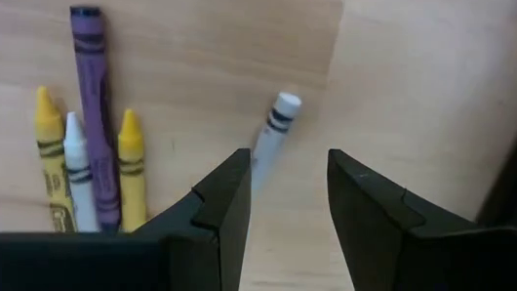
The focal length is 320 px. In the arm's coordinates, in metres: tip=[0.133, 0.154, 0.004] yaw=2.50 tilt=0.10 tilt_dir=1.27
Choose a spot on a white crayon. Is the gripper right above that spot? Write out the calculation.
White crayon: at (288, 104)
Going straight down, the gripper lands at: (293, 148)
Gap right in the picture ≈ -0.002 m
Gap up in the picture ≈ 0.018 m
Picture right, in the arm's axes = (cos(yaw), sin(yaw)) = (cos(2.50), sin(2.50)) = (-0.801, 0.598)
Picture up, in the arm's axes = (-sin(yaw), cos(yaw)) = (-0.598, -0.801)
Move = gap right * picture right + gap up * picture up = -0.002 * (-0.801, 0.598) + 0.018 * (-0.598, -0.801) = (-0.009, -0.016) m
Target = tip + move = (0.133, 0.154) + (-0.009, -0.016) = (0.124, 0.138) m
Distance to move = sqrt((-0.009)^2 + (-0.016)^2) = 0.018 m
Lined up (within 0.02 m)? 0.018 < 0.02, so yes
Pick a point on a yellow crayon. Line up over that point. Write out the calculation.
Yellow crayon: at (49, 123)
Going straight down, the gripper lands at: (293, 148)
Gap right in the picture ≈ -0.084 m
Gap up in the picture ≈ 0.014 m
Picture right, in the arm's axes = (cos(yaw), sin(yaw)) = (cos(2.50), sin(2.50)) = (-0.801, 0.598)
Picture up, in the arm's axes = (-sin(yaw), cos(yaw)) = (-0.598, -0.801)
Move = gap right * picture right + gap up * picture up = -0.084 * (-0.801, 0.598) + 0.014 * (-0.598, -0.801) = (0.059, -0.061) m
Target = tip + move = (0.133, 0.154) + (0.059, -0.061) = (0.192, 0.093) m
Distance to move = sqrt(0.059^2 + (-0.061)^2) = 0.085 m
Lined up already (within 0.02 m)? 0.085 >= 0.02, so no
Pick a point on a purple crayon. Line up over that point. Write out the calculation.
Purple crayon: at (86, 17)
Going straight down, the gripper lands at: (293, 148)
Gap right in the picture ≈ -0.064 m
Gap up in the picture ≈ 0.049 m
Picture right, in the arm's axes = (cos(yaw), sin(yaw)) = (cos(2.50), sin(2.50)) = (-0.801, 0.598)
Picture up, in the arm's axes = (-sin(yaw), cos(yaw)) = (-0.598, -0.801)
Move = gap right * picture right + gap up * picture up = -0.064 * (-0.801, 0.598) + 0.049 * (-0.598, -0.801) = (0.022, -0.078) m
Target = tip + move = (0.133, 0.154) + (0.022, -0.078) = (0.155, 0.076) m
Distance to move = sqrt(0.022^2 + (-0.078)^2) = 0.081 m
Lined up already (within 0.02 m)? 0.081 >= 0.02, so no
